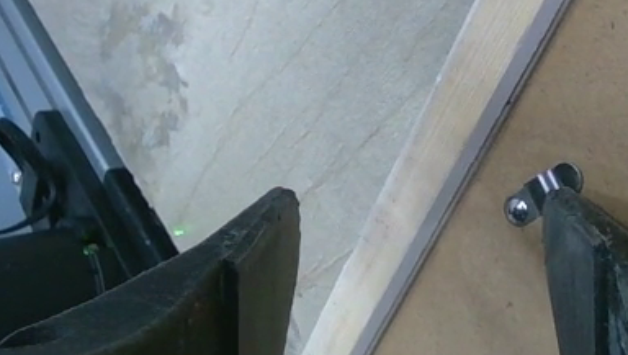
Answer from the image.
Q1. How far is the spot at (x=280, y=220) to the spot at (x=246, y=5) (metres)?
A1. about 0.142 metres

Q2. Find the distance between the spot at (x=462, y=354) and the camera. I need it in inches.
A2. about 7.0 inches

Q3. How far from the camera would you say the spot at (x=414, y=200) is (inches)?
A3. about 6.8 inches

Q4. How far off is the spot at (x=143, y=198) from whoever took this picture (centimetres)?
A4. about 34.3 centimetres

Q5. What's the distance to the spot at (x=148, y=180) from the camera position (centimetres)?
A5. about 33.2 centimetres

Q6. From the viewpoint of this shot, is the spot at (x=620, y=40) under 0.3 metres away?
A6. yes

